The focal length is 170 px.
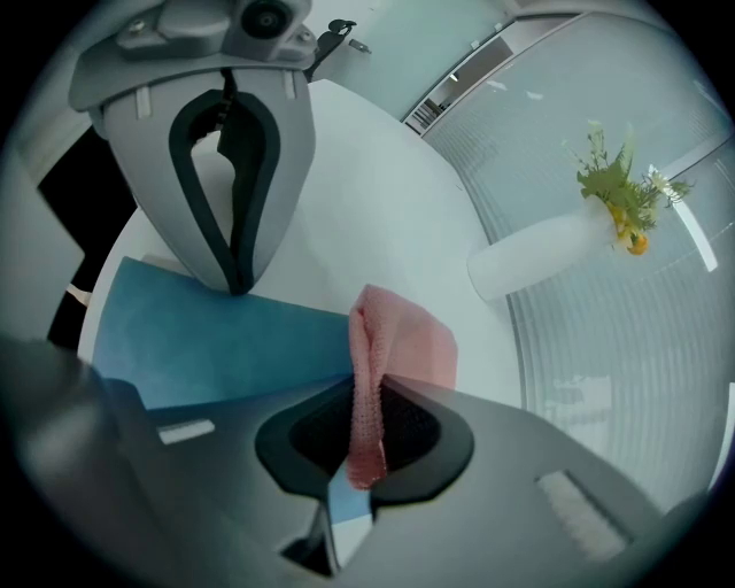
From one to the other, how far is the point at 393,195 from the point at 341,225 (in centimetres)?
12.1

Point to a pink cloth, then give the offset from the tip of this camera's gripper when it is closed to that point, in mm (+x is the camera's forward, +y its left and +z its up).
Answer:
(397, 334), offset (9, -27, 22)

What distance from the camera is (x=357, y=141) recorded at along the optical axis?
25.4 cm

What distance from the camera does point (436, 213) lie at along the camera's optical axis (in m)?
0.289

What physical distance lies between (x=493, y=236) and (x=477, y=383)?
0.478 metres

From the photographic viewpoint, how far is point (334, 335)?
114 millimetres

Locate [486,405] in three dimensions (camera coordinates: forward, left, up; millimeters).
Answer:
(57, -50, -50)

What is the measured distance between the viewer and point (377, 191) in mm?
212

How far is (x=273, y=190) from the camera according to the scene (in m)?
0.066

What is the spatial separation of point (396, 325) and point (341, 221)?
107mm

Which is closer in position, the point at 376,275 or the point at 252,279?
the point at 252,279

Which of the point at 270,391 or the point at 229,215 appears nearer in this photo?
the point at 270,391

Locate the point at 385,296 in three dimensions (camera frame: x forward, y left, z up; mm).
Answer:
(122, -12, -6)

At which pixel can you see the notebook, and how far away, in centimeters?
(218, 339), 7.2 centimeters

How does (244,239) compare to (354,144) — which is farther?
(354,144)

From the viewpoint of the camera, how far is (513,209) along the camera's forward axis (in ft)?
1.382

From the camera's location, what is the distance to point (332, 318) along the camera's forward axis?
0.113 meters

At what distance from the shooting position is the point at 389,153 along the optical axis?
1.002 ft

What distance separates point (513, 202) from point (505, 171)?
0.502 ft
